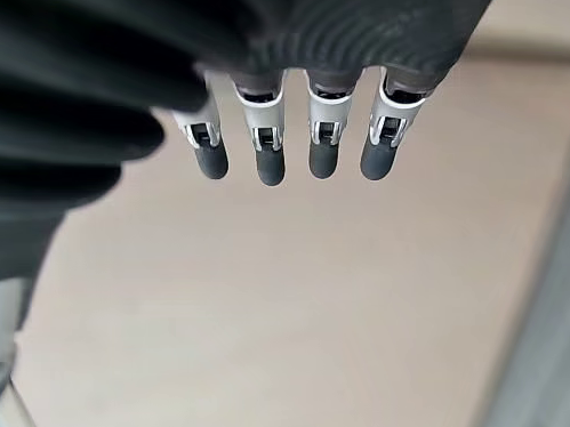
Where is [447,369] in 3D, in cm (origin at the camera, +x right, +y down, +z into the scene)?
(31.3, 30.2, 69.2)

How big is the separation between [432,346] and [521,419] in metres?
0.361

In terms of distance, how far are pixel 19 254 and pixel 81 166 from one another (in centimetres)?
5.4

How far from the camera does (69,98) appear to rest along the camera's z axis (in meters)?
0.053

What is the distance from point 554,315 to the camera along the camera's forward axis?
0.706 meters

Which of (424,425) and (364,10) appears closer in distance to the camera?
(364,10)

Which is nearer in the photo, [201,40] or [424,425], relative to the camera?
[201,40]

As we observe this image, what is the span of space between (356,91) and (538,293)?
60.8 centimetres

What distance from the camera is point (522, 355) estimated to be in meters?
0.769

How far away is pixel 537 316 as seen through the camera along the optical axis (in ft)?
2.408

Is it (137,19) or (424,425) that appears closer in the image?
(137,19)

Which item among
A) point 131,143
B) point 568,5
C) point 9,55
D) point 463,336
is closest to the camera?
point 9,55

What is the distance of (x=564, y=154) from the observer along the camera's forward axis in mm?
609

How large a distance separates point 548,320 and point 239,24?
0.871 metres

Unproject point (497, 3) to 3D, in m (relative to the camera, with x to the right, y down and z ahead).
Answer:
(0.222, -0.219, 0.419)

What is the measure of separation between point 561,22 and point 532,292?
49.1cm

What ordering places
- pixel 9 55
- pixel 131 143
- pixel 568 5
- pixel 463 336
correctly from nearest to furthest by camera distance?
pixel 9 55
pixel 131 143
pixel 568 5
pixel 463 336

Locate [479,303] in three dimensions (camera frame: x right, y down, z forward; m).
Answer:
(0.342, 0.160, 0.651)

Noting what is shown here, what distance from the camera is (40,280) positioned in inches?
12.21

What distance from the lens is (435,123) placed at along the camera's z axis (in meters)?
0.455

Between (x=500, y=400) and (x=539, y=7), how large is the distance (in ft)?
2.575

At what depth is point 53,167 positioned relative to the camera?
0.192ft

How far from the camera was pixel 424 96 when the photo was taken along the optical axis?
130mm
